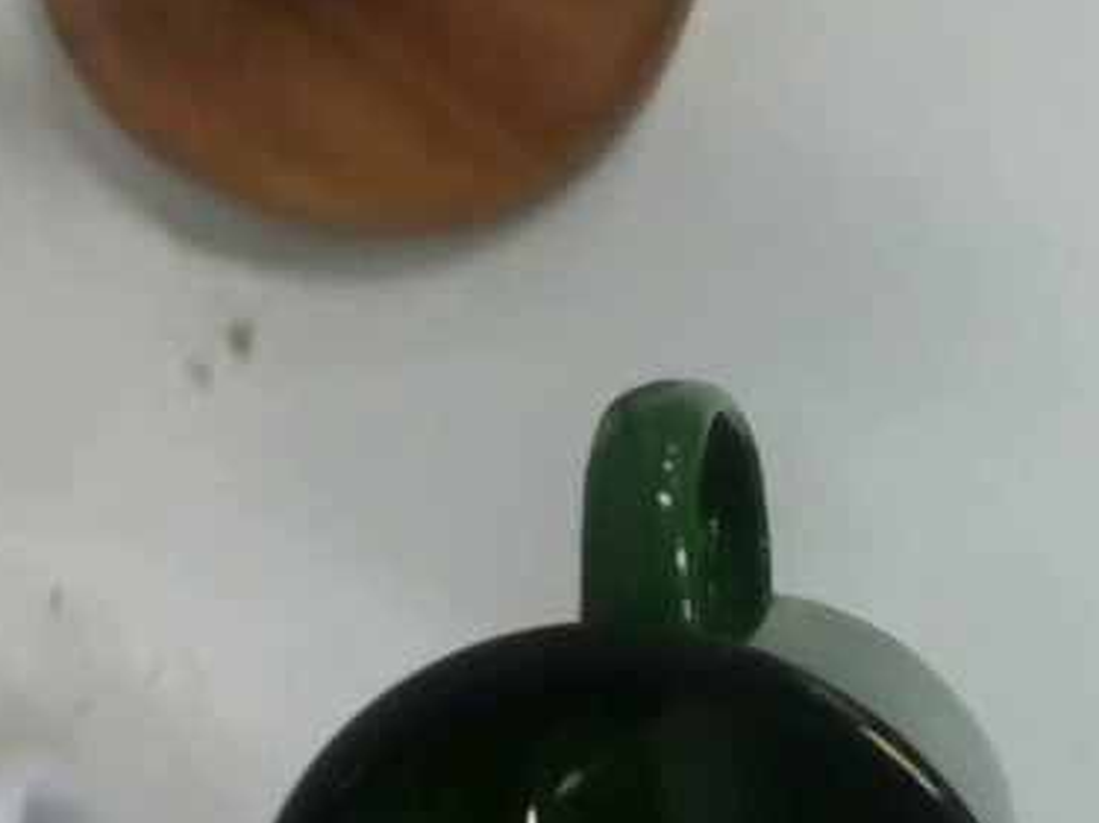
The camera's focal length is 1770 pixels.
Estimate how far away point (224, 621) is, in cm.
39.7
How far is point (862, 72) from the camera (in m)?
0.40
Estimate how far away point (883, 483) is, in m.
0.40
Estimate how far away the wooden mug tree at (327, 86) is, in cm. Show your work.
Actual size ≈ 12.4 cm
Opposite edges: (92, 86), (650, 86)
Size in pixels = 650 - 92 = 558 px
Distance = focal length * actual size / size in pixels = 1770 * 12.4 / 558 = 39.3 cm
